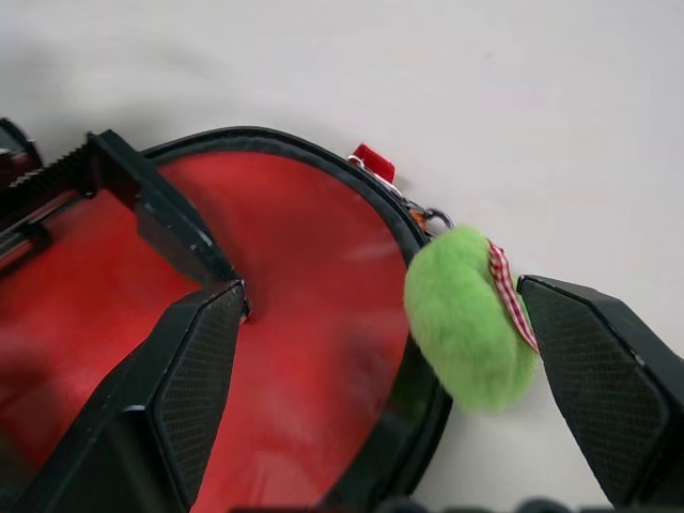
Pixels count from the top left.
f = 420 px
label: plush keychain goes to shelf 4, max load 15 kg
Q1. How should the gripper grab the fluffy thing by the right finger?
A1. Squeeze gently, it's soft

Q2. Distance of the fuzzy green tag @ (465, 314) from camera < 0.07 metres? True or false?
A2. false

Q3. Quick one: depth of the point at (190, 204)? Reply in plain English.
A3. Looking through the camera, the point at (190, 204) is about 0.152 metres away.

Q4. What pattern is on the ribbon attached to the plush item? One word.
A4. Checkered

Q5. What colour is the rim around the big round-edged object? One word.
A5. Black

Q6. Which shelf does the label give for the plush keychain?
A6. Shelf 4

